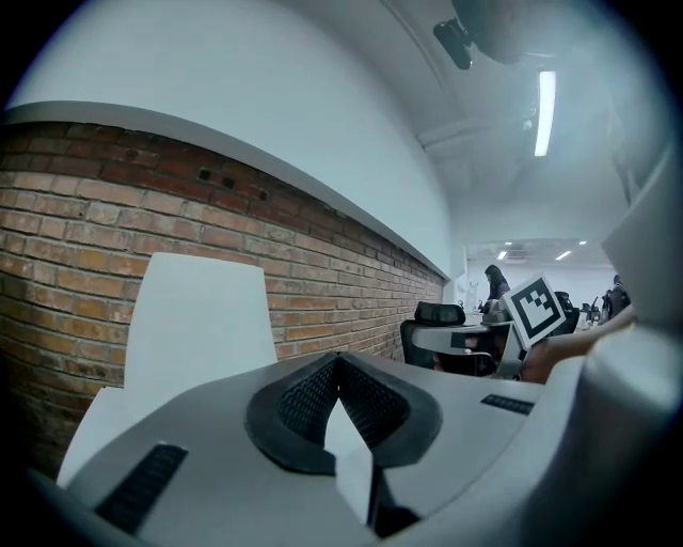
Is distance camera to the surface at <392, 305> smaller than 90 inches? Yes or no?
Yes
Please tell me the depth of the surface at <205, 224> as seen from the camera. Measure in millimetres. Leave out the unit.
362
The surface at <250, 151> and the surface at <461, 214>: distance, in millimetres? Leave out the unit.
3423
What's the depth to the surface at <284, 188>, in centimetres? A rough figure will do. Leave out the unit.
53
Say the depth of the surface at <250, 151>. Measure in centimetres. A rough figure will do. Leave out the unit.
33
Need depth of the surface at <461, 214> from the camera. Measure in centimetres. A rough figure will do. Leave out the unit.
250
